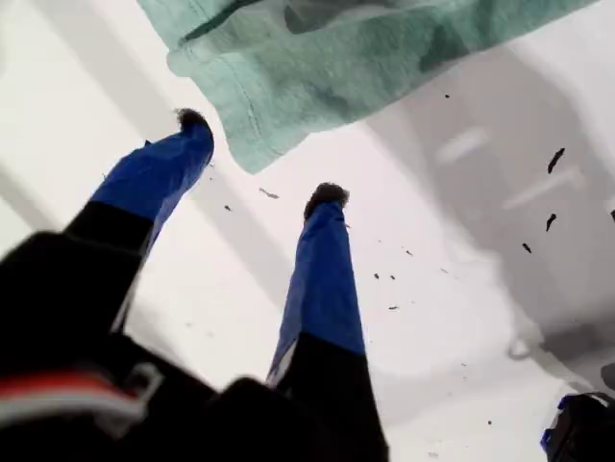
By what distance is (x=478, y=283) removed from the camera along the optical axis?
0.235 meters

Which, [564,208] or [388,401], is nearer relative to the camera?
[564,208]

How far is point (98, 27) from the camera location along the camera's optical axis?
205 millimetres

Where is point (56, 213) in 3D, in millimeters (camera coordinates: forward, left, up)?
(319, 167, 12)

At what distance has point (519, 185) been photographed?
0.191 metres

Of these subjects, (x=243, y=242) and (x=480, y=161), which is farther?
(x=243, y=242)

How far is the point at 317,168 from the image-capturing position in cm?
21.9

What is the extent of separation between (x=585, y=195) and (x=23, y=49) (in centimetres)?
25.8

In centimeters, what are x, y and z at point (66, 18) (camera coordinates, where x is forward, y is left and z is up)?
(20.7, 10.4, 9.3)

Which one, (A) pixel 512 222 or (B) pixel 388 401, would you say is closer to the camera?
(A) pixel 512 222

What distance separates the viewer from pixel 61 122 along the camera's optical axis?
10.05 inches

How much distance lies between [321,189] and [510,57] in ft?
0.321

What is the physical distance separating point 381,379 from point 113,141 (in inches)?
8.82

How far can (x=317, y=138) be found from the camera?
206 millimetres

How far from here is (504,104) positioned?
17.0cm

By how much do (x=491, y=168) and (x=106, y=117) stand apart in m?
0.186

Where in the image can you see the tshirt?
(289,87)

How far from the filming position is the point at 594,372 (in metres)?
0.251
